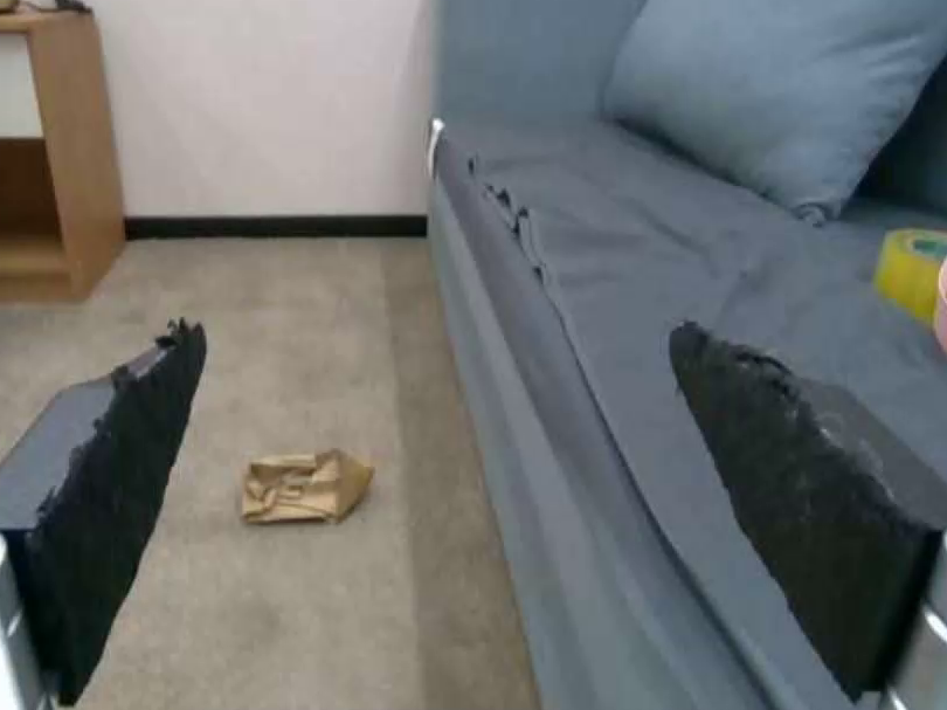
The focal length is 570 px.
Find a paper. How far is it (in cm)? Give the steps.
Position in the image: (304, 486)
Endpoints: (242, 489), (370, 484)
Span in the image = √((370 - 242)² + (489 - 484)²) = 128 px
Actual span ≈ 18.0 cm
Distance = focal length × actual span / span in the image = 570 × 18.0 / 128 = 80.2 cm
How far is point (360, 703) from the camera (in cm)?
60.9
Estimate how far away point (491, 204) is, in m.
0.777
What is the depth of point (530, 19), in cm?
128.7
